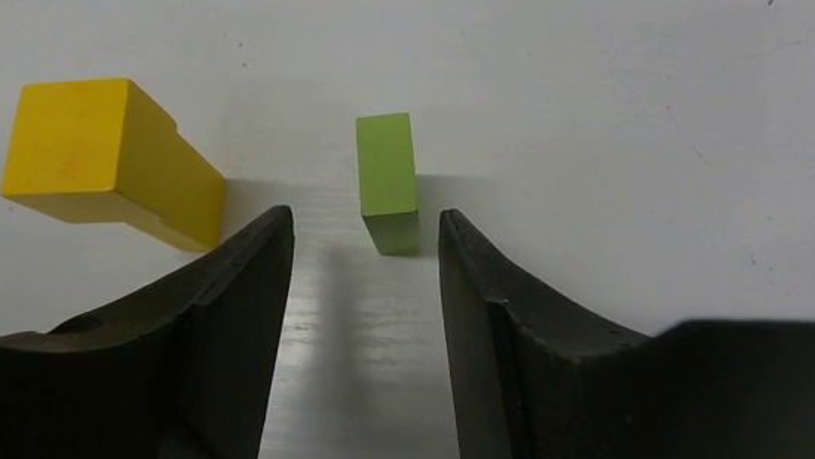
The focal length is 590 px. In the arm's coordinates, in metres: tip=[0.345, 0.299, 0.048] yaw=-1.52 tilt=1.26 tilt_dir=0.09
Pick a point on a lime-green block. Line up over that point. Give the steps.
Lime-green block: at (383, 137)
Spot straight below the gripper: (362, 223)
Gap right in the image ≈ 0.008 m
Gap up in the image ≈ 0.016 m
Image right, in the arm's axes = (cos(yaw), sin(yaw)) = (cos(-1.52), sin(-1.52)) = (0.051, -0.999)
Image up, in the arm's axes = (-sin(yaw), cos(yaw)) = (0.999, 0.051)
Move = gap right * image right + gap up * image up = 0.008 * (0.051, -0.999) + 0.016 * (0.999, 0.051) = (0.016, -0.007) m
Goal = tip + move = (0.345, 0.299) + (0.016, -0.007) = (0.361, 0.292) m
Length of the move = sqrt(0.016^2 + (-0.007)^2) = 0.017 m
Lined up to begin with (within 0.02 m)? 0.017 < 0.02, so yes
